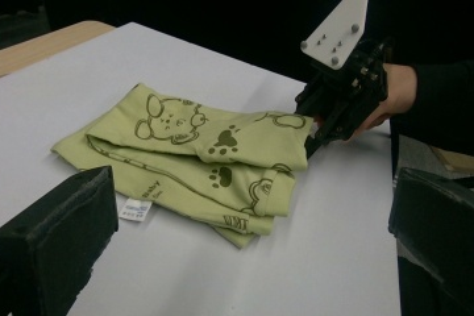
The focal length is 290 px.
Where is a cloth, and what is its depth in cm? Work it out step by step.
Position in the image: (203, 159)
Edge pixels: (112, 108), (292, 190)
Span in pixels = sqrt((292 - 112)^2 + (190 - 108)^2) = 198 px
Real span ≈ 21.5 cm
Distance = focal length * real span / span in pixels = 290 * 21.5 / 198 = 31.5 cm
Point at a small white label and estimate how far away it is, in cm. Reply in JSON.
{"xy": [136, 208], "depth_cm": 25.4}
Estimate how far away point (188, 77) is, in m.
0.441
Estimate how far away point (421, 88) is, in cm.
32.0
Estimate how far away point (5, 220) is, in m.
0.232
